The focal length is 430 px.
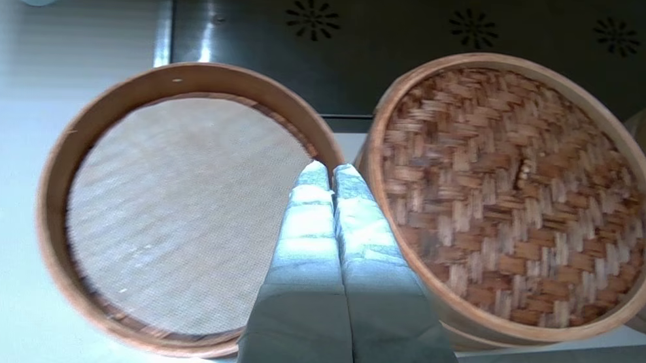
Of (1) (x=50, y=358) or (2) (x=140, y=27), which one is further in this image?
(2) (x=140, y=27)

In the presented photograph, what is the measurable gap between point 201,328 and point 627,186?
0.410 m

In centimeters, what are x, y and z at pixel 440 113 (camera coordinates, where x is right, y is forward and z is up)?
(10.8, 40.3, 6.2)

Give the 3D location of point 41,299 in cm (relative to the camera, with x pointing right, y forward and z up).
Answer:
(-28.5, 40.3, -11.9)

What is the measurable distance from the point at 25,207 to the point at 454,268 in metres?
0.436

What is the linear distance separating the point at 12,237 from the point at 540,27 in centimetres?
77.3

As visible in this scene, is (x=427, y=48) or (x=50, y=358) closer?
(x=50, y=358)

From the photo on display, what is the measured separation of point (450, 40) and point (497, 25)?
0.088 m

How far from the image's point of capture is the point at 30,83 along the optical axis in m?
0.479

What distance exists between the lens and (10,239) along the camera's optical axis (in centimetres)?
41.7

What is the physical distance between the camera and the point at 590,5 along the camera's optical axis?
72.6 cm

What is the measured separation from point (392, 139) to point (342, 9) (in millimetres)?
317

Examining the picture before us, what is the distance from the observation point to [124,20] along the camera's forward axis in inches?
20.93

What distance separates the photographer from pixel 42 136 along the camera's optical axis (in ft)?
1.514

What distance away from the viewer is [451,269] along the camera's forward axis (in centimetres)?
34.3

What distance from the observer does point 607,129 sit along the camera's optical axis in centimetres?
43.9

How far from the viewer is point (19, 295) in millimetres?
400

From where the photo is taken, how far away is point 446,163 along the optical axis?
381mm

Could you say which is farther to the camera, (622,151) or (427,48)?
(427,48)

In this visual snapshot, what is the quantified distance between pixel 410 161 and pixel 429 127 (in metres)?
0.041

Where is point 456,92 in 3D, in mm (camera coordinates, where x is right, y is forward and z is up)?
(126, 417, 85)
